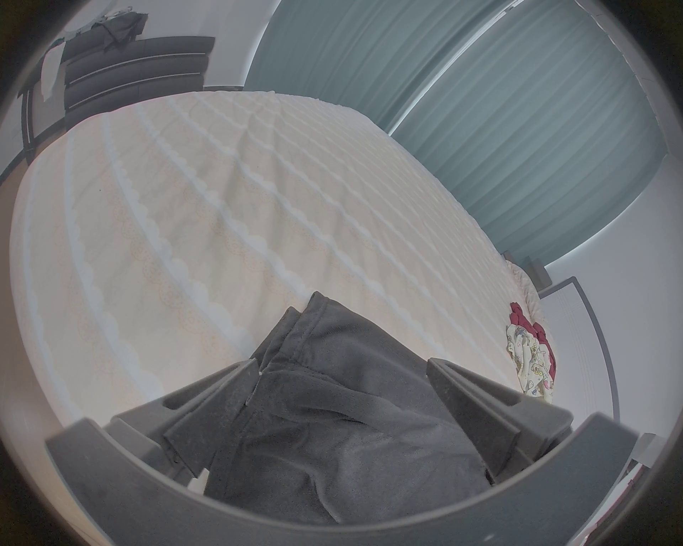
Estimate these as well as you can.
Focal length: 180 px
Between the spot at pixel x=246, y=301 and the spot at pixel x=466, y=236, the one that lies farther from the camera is the spot at pixel x=466, y=236.
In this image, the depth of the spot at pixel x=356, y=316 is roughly 19.7 centimetres.
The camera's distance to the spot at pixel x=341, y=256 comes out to 23.8 centimetres.
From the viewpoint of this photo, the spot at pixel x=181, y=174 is 16.7 centimetres away.
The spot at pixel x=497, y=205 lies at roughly 113.9 centimetres from the camera.
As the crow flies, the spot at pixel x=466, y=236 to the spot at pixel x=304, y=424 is 81.6 centimetres.
